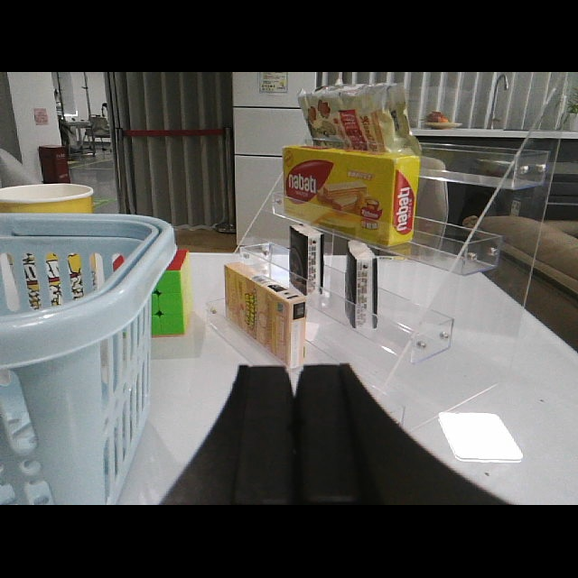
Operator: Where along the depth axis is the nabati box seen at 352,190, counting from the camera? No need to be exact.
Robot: Relative to the camera, the nabati box seen at 352,190 sits at a depth of 0.49 m.
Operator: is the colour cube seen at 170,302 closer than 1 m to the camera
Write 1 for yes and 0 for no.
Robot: 1
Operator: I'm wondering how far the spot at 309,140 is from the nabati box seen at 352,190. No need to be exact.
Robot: The vector from the nabati box seen at 352,190 to the spot at 309,140 has a length of 0.15 m.
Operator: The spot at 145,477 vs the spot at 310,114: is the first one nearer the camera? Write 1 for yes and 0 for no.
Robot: 1
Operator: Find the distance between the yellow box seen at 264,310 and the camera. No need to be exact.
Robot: The distance between the lens and the yellow box seen at 264,310 is 0.52 m.
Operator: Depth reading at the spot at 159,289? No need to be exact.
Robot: Looking through the camera, the spot at 159,289 is about 0.55 m away.
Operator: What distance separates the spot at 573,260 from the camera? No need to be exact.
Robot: In this image, the depth of the spot at 573,260 is roughly 1.17 m.
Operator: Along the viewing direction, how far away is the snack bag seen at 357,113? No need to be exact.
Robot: Along the camera's viewing axis, the snack bag seen at 357,113 is 0.51 m out.
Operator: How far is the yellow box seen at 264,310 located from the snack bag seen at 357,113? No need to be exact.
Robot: From the yellow box seen at 264,310 to the snack bag seen at 357,113 it is 0.25 m.
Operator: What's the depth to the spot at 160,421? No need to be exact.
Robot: From the viewpoint of this photo, the spot at 160,421 is 0.42 m away.
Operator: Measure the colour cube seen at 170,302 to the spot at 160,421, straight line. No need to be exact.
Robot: distance from the colour cube seen at 170,302 to the spot at 160,421 is roughly 0.17 m
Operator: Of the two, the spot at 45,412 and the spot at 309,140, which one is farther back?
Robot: Comparing the spot at 309,140 and the spot at 45,412, the more distant object is the spot at 309,140.
